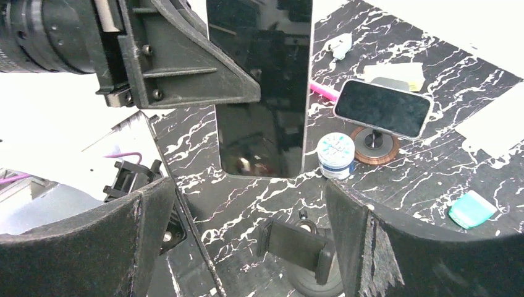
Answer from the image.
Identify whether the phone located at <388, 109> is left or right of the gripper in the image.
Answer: Right
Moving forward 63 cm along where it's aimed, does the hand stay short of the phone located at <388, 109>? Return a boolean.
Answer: False
